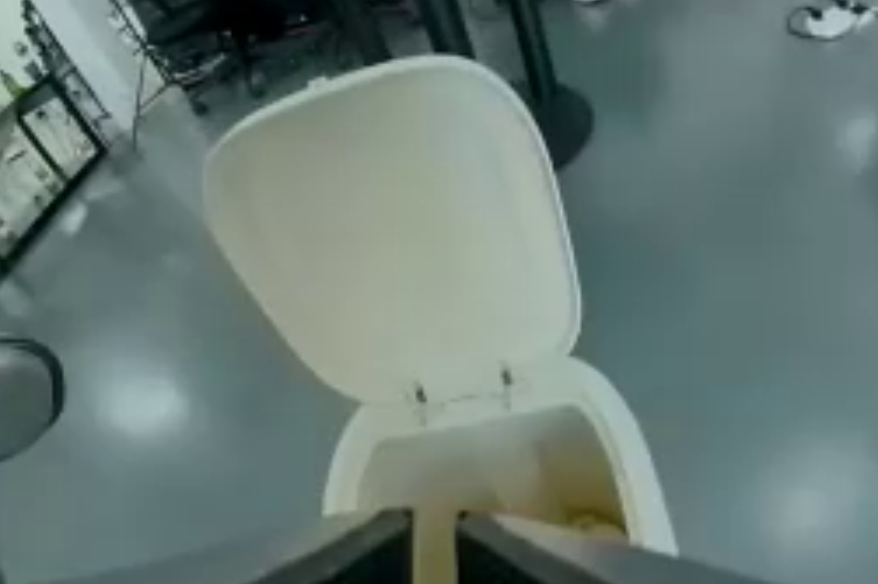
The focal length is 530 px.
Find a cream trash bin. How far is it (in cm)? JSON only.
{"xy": [393, 218], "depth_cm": 28.7}
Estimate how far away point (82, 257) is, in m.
1.83
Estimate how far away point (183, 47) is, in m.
2.70
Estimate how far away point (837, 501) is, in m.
0.54
